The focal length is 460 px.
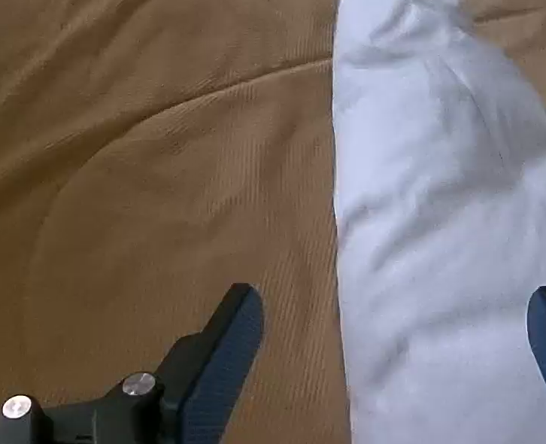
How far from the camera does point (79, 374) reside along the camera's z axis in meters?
0.222

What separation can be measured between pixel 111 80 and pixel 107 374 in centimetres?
17.9

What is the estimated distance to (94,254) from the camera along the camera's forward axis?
24.6 centimetres

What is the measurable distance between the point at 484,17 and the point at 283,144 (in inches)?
10.13

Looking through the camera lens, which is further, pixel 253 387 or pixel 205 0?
pixel 205 0

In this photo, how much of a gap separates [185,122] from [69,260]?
110 millimetres

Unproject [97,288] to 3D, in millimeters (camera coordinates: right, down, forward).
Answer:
(-97, 37, 240)

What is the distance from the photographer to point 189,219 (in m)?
0.263

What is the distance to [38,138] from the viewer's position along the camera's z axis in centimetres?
26.2

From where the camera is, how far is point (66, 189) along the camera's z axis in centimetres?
25.6

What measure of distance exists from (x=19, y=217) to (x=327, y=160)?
19.4cm

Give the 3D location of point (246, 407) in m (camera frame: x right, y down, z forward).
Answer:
(-0.018, 0.096, 0.230)

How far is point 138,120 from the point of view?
28.1cm

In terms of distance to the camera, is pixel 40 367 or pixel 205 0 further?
pixel 205 0

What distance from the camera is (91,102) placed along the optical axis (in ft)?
0.909

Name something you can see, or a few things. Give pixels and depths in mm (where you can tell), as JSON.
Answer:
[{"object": "tan bedspread", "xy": [104, 85], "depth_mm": 283}, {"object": "bed", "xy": [104, 40], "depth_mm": 296}, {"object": "white quilted garment", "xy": [480, 205]}]

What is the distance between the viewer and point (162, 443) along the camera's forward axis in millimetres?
86
